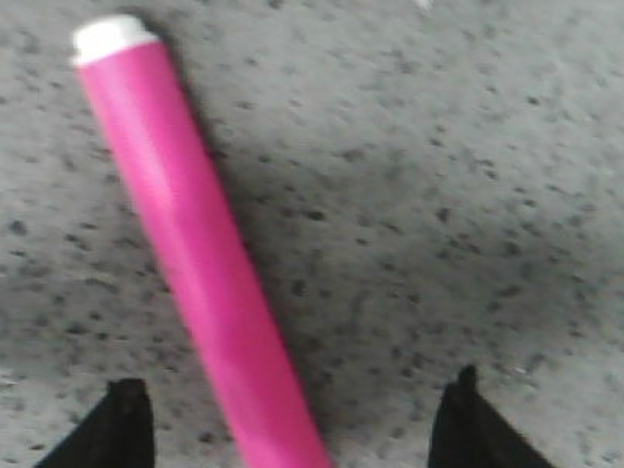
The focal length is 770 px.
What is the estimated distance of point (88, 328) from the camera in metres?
0.15

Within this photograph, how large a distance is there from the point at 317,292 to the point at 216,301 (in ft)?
0.08

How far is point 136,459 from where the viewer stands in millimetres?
100

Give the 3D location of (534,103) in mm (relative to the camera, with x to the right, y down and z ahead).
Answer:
(45, -26, 155)

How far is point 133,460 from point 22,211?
63mm

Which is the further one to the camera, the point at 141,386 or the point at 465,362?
the point at 465,362

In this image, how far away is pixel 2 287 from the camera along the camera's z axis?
14.3 centimetres

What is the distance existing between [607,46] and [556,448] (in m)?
0.09

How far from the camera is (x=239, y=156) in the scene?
14.7 centimetres

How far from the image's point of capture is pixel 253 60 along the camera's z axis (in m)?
0.14

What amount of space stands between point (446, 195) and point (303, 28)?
0.04 meters

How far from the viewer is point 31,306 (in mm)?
145

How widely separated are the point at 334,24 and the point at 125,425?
0.09 metres

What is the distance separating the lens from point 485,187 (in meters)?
0.16

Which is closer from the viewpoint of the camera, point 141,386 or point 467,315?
point 141,386

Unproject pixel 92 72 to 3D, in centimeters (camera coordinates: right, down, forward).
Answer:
(-3.7, -2.7, 13.0)

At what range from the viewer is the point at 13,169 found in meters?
0.14

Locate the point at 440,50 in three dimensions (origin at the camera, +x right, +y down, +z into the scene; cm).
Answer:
(2.5, -3.6, 15.0)

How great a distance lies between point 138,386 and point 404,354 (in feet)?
0.22

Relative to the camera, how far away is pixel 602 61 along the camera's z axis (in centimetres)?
15.6

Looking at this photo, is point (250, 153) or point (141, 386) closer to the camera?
point (141, 386)
